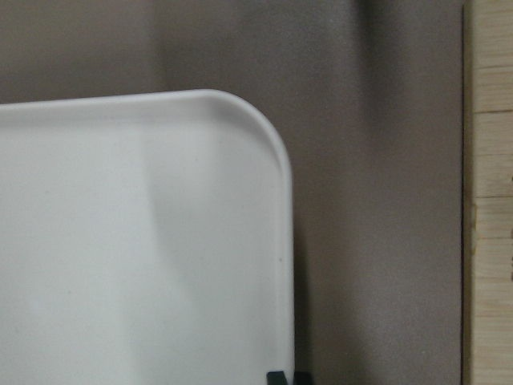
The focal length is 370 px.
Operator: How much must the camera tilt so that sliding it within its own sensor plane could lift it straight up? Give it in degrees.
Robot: approximately 77°
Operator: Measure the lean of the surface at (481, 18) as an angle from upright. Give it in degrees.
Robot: approximately 83°
